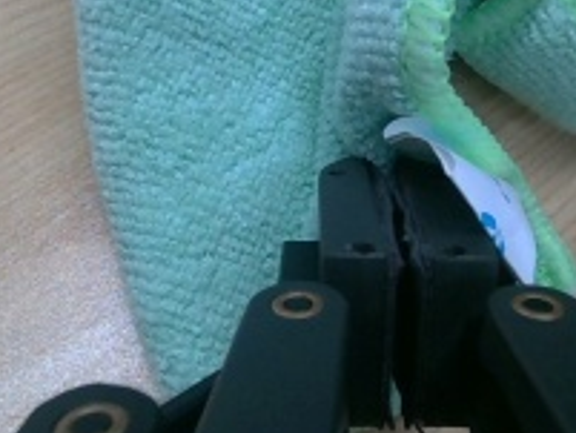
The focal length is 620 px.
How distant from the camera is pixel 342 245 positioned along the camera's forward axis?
0.247ft

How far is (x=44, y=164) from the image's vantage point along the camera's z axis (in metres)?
0.11

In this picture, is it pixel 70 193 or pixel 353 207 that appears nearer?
pixel 353 207

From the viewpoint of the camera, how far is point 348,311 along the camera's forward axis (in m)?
0.07

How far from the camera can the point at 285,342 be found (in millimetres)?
65

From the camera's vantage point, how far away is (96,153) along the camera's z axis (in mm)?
106

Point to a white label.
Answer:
(471, 184)

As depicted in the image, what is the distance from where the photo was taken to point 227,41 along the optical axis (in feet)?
0.36

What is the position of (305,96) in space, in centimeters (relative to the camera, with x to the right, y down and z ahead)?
(0.3, -2.2, 11.3)

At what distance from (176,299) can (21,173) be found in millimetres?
37

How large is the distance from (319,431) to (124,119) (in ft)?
0.22

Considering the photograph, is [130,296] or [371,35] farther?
[130,296]

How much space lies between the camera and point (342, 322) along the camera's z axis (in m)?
0.07

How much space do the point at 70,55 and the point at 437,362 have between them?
0.292 feet

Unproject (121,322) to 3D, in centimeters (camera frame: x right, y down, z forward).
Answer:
(-2.7, 1.7, 10.4)

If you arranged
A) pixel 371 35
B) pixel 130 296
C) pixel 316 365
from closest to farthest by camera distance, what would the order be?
pixel 316 365, pixel 371 35, pixel 130 296

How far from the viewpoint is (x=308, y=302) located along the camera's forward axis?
72 millimetres

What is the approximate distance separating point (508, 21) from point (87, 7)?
7.2 centimetres
